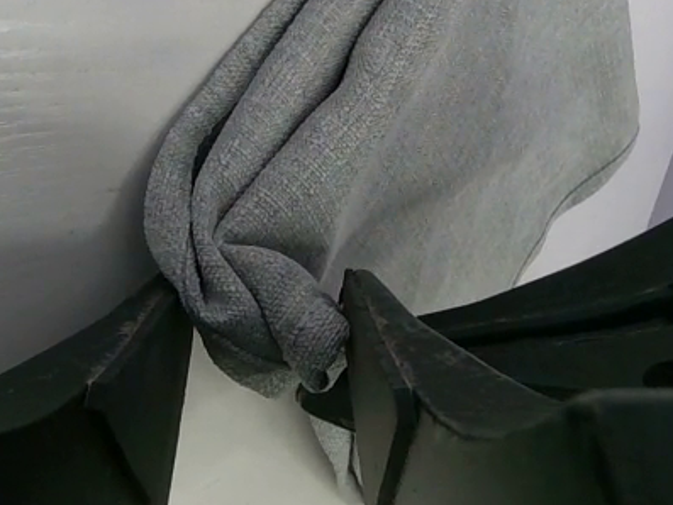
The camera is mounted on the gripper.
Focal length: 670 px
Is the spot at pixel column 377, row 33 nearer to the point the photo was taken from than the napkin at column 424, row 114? yes
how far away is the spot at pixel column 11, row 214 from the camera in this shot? about 109 mm
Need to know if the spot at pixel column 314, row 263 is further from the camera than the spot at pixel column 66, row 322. yes
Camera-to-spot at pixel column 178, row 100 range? about 130 mm
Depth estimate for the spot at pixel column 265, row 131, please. about 136 mm
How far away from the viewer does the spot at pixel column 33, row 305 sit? about 120 mm
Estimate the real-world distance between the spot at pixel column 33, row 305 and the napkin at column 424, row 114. about 122 mm
